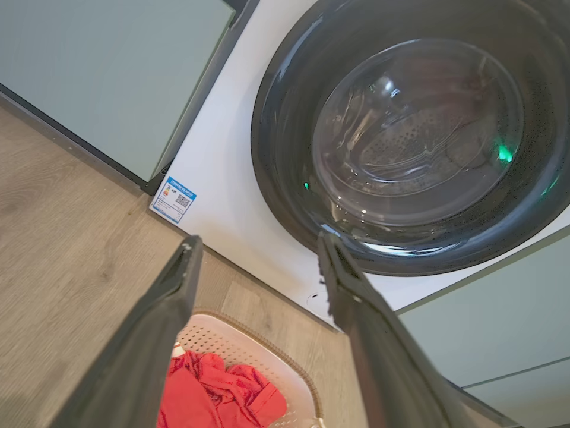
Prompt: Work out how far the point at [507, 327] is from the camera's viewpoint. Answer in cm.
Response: 70.1 centimeters

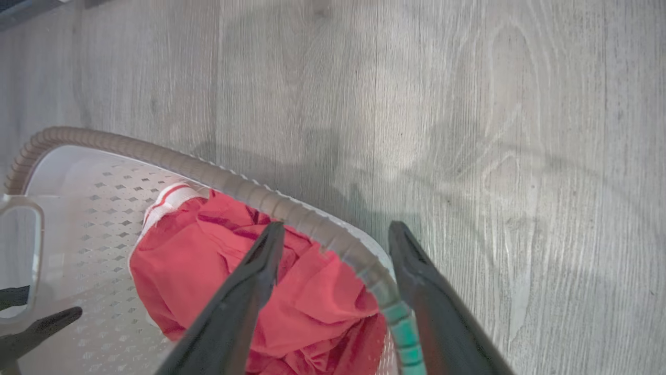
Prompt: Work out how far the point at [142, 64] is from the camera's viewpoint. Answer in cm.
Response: 33.3 centimeters

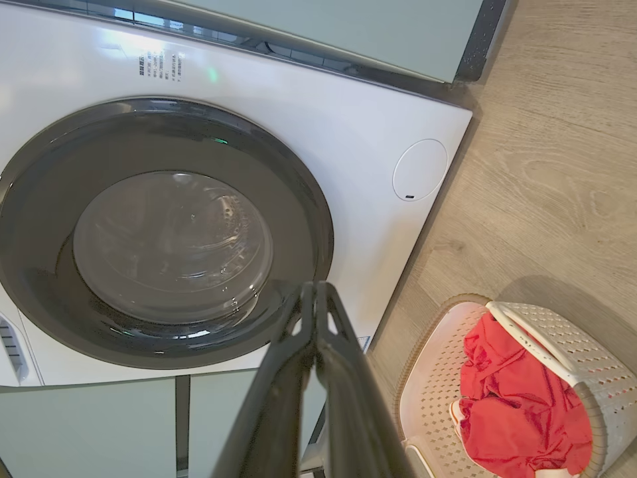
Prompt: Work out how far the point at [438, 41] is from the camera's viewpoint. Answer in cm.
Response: 49.3 centimeters

